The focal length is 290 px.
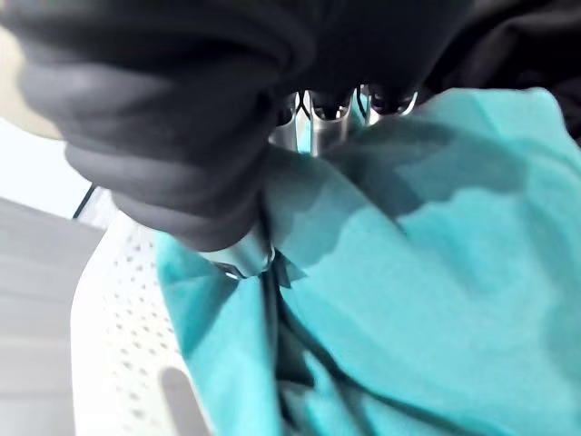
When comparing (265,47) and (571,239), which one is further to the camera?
(571,239)

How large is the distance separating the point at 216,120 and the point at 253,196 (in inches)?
1.11

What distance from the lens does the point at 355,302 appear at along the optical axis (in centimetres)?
9.4

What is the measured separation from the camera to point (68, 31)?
0.132 feet

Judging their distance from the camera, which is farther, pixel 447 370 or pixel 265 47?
pixel 447 370

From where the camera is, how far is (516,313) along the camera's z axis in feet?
0.284

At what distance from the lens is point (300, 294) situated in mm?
101

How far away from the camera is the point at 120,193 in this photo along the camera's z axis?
6.7cm

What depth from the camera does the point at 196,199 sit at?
67 mm

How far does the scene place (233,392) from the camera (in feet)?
0.328

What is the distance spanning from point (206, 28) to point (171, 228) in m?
0.046

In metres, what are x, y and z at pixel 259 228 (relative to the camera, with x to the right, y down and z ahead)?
(-0.006, -0.001, 0.090)

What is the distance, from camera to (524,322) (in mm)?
85

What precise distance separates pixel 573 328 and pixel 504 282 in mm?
20

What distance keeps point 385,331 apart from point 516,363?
0.120ft

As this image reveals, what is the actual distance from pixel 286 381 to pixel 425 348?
47mm

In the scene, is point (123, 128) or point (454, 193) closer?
point (123, 128)

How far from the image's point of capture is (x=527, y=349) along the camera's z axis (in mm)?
82

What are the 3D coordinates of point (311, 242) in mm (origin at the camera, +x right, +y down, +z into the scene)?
(12, 4, 96)

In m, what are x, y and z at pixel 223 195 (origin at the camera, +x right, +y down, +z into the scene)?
(-0.013, -0.009, 0.072)

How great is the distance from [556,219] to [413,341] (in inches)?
2.31
